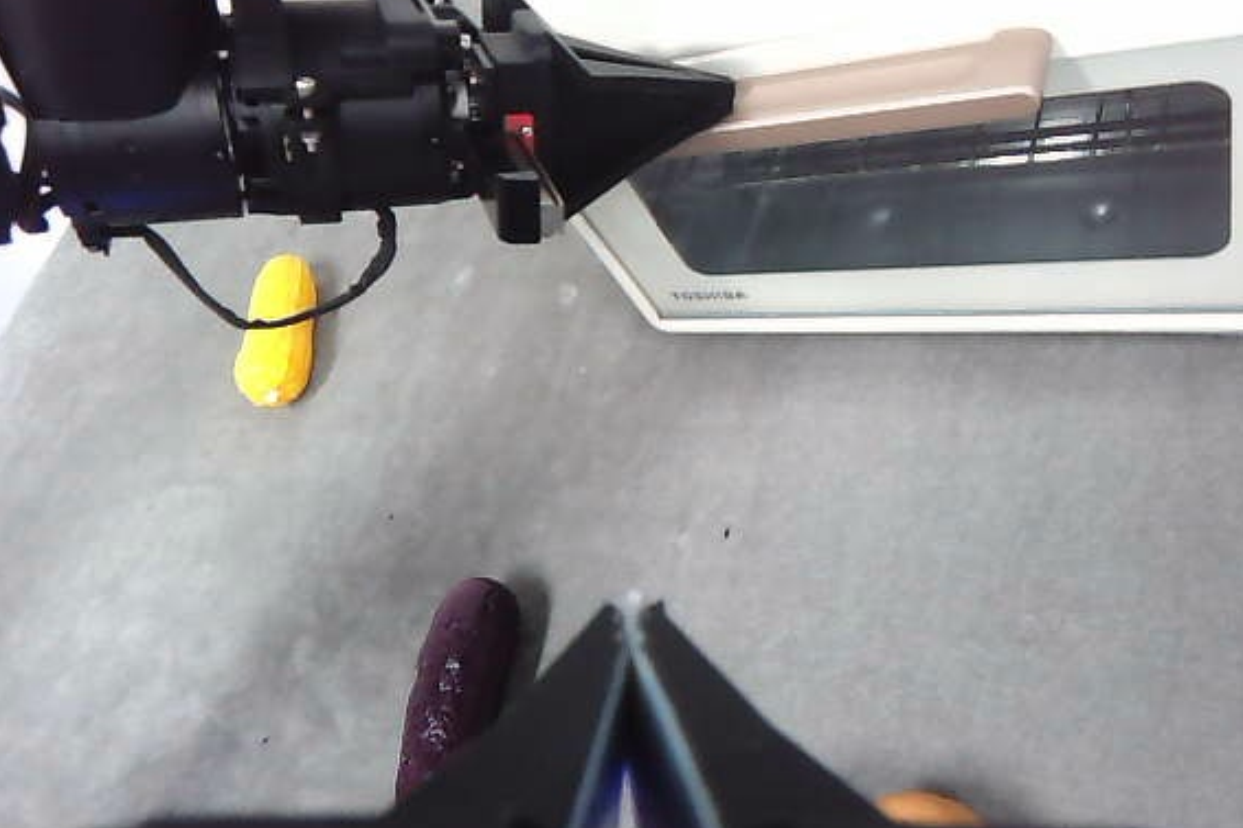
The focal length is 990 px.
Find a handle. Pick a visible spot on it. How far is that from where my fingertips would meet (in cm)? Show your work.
Where the fingertips would meet: at (638, 624), depth ≈ 13.4 cm
Handle: at (989, 80), depth ≈ 29.5 cm
Ahead = object depth - fingertip depth = 29.5 - 13.4 = 16.1 cm
Right of the fingertips ≈ 10.4 cm
Down from the fingertips ≈ -13.1 cm
Total distance = √(ahead² + right² + down²) = √(16.1² + 10.4² + (-13.1)²) = 23.2 cm
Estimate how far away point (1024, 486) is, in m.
0.427
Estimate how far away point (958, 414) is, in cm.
45.7
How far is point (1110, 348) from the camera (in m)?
0.441
